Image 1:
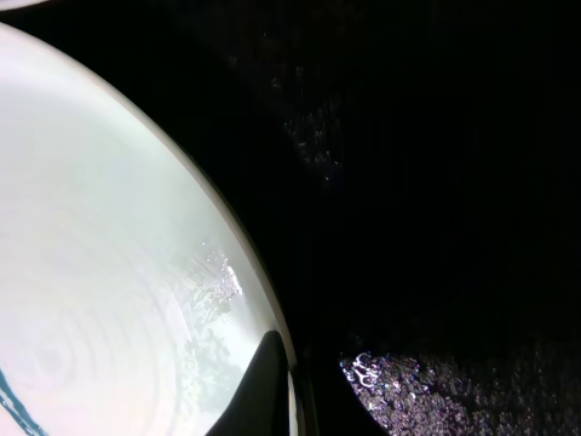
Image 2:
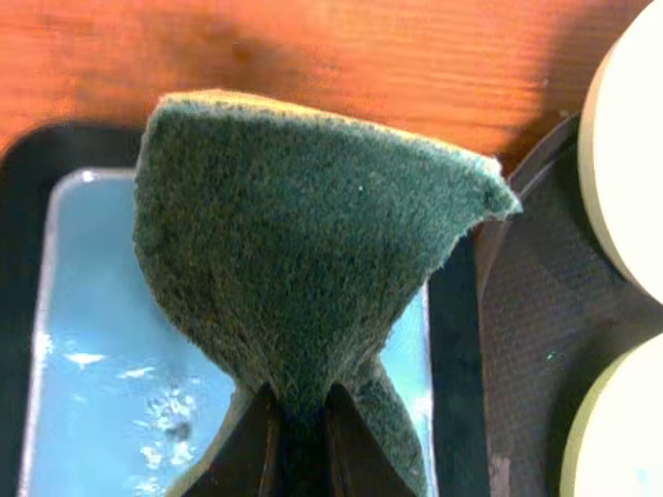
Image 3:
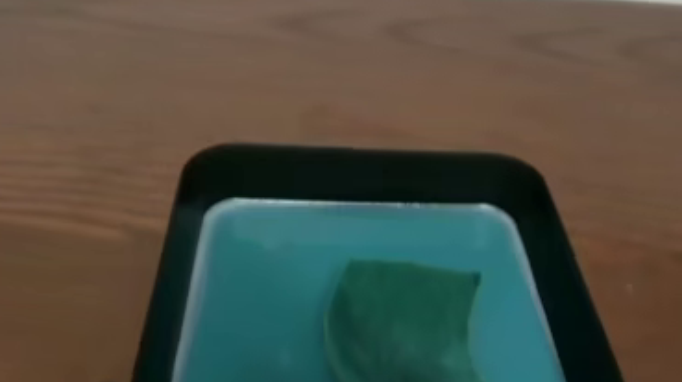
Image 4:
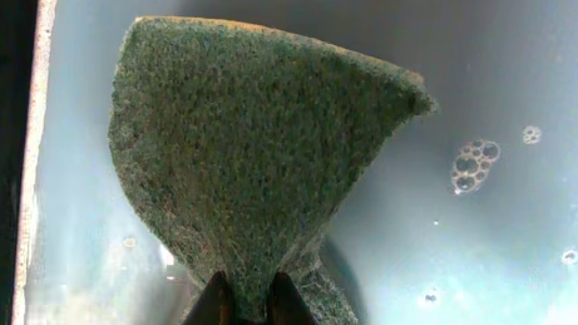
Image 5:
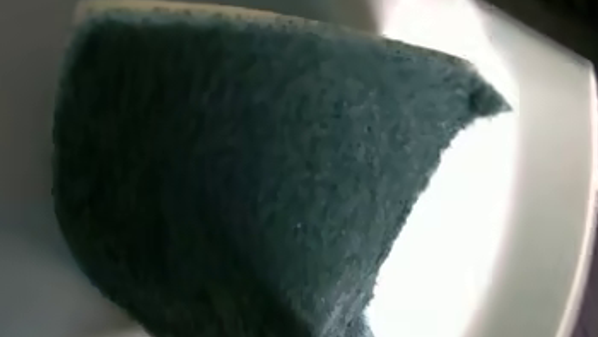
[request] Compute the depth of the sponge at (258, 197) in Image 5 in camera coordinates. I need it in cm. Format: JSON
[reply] {"estimate_cm": 11.0}
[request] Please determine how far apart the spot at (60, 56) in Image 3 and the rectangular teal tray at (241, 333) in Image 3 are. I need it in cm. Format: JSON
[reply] {"estimate_cm": 28.6}
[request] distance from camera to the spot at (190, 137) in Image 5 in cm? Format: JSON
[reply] {"estimate_cm": 11.1}
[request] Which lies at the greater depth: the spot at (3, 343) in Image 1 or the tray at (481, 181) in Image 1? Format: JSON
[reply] {"estimate": "spot at (3, 343) in Image 1"}
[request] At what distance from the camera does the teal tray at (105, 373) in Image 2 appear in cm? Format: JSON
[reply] {"estimate_cm": 18.0}
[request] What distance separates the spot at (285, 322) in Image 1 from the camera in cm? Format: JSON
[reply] {"estimate_cm": 10.1}
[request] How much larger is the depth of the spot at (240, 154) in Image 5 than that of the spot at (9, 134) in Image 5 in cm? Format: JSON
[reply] {"estimate_cm": 2.1}
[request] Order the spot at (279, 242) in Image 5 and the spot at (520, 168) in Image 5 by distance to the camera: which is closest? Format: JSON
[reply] {"estimate": "spot at (279, 242) in Image 5"}
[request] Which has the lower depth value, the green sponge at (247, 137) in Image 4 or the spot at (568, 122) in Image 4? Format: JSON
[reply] {"estimate": "green sponge at (247, 137) in Image 4"}
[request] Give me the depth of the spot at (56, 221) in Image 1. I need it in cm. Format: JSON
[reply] {"estimate_cm": 11.2}
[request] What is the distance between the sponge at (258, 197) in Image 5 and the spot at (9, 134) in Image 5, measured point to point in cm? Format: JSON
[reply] {"estimate_cm": 4.6}
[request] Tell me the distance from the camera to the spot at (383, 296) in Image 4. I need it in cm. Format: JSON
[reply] {"estimate_cm": 12.2}
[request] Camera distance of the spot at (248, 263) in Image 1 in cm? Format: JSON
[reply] {"estimate_cm": 10.1}
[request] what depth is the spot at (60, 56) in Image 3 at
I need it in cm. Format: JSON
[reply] {"estimate_cm": 44.4}
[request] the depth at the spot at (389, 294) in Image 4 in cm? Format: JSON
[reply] {"estimate_cm": 12.2}
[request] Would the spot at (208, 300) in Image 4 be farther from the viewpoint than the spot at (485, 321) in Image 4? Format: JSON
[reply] {"estimate": false}
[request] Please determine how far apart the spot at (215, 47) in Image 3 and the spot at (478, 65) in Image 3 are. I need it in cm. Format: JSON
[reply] {"estimate_cm": 20.4}
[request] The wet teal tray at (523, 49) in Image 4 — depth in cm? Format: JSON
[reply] {"estimate_cm": 10.7}
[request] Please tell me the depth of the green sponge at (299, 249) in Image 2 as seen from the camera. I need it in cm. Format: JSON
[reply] {"estimate_cm": 8.7}
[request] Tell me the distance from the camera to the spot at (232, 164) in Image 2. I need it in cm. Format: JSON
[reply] {"estimate_cm": 8.7}
